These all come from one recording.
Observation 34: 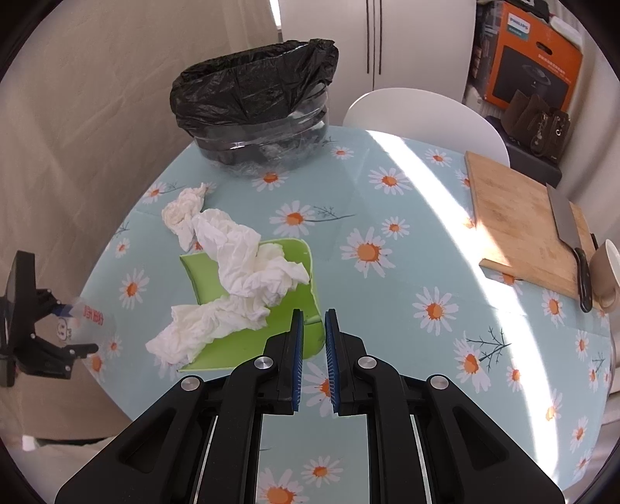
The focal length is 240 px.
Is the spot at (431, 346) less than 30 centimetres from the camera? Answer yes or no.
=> yes
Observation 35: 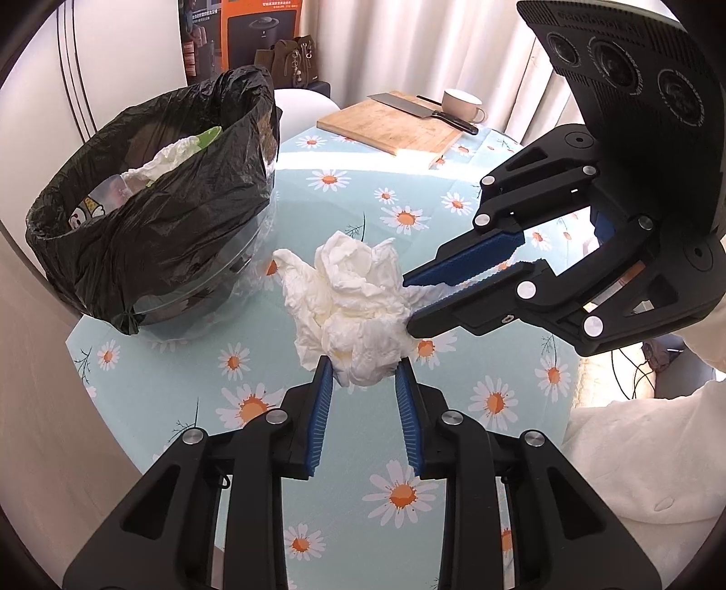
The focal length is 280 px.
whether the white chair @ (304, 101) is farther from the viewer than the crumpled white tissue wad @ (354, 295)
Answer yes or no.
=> yes
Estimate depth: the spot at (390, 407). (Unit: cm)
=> ~24.4 centimetres
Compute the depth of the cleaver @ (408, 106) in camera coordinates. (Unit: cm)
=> ~57.5 centimetres
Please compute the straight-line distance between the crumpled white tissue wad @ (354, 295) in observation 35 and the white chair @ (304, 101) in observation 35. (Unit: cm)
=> ~59.4 centimetres
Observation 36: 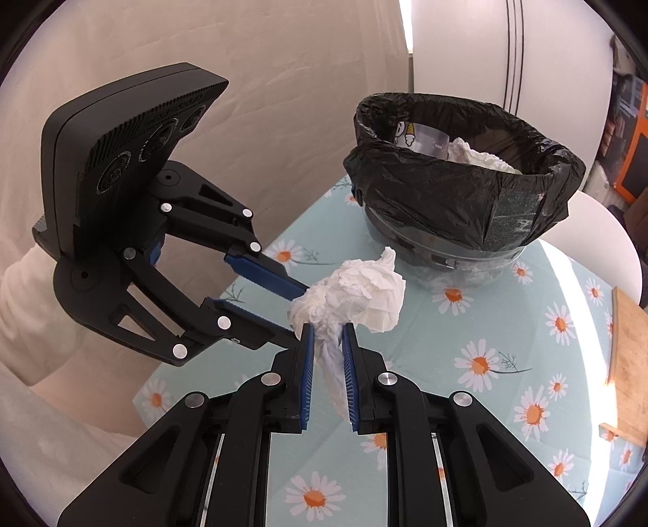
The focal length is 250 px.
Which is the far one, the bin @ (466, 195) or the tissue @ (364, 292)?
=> the bin
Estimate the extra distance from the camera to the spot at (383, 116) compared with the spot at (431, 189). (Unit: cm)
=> ~11.0 centimetres
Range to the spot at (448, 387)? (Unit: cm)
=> ~22.3 centimetres
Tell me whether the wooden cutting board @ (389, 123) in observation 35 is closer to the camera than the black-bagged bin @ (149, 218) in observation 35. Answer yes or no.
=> no
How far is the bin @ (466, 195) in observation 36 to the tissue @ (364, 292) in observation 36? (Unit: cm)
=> ~11.0 centimetres
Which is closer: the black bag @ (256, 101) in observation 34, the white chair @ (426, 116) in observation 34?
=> the black bag
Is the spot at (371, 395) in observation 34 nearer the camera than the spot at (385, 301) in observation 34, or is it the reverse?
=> the spot at (371, 395) in observation 34
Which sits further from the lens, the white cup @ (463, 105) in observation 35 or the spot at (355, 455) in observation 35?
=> the white cup @ (463, 105) in observation 35
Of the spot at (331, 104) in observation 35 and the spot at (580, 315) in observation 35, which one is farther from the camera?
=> the spot at (331, 104) in observation 35
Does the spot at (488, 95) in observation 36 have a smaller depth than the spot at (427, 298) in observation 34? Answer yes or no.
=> no
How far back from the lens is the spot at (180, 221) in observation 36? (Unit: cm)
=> ~12.7 centimetres
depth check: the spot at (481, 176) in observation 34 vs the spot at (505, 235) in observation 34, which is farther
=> the spot at (481, 176) in observation 34
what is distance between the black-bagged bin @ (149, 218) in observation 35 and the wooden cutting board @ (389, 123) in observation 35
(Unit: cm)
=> ~54.3 centimetres
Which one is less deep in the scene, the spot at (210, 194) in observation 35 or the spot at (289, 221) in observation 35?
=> the spot at (210, 194) in observation 35
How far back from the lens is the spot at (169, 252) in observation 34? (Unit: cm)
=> ~30.4 centimetres
